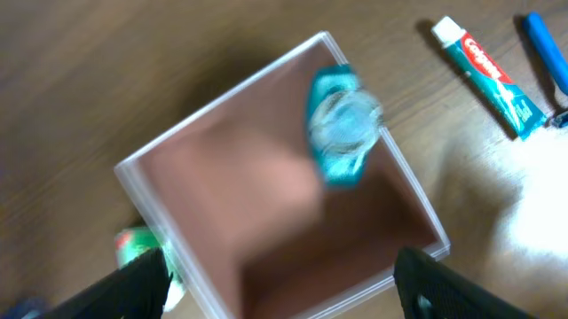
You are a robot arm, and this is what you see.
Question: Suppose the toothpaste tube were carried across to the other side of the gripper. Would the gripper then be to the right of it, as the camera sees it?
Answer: yes

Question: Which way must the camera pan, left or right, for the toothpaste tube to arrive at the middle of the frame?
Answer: right

